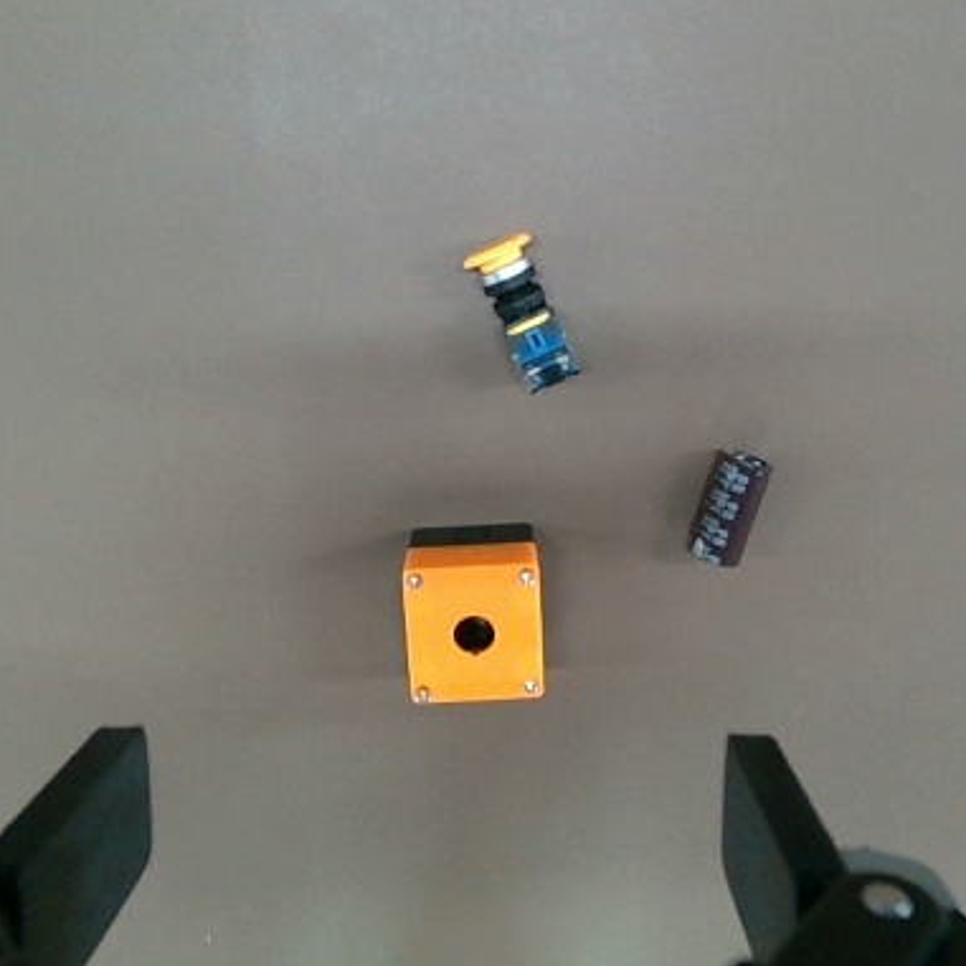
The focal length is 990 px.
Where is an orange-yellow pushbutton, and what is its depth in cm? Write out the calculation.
Location: (472, 589)
Edges: (469, 528), (476, 701)
Size in pixels = sqrt((476 - 469)**2 + (701 - 528)**2) = 173 px
True size ~ 9.4 cm
Depth = focal length * true size / size in pixels = 990 * 9.4 / 173 = 53.8 cm
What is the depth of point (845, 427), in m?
0.56
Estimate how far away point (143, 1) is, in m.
0.50
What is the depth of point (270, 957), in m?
0.64
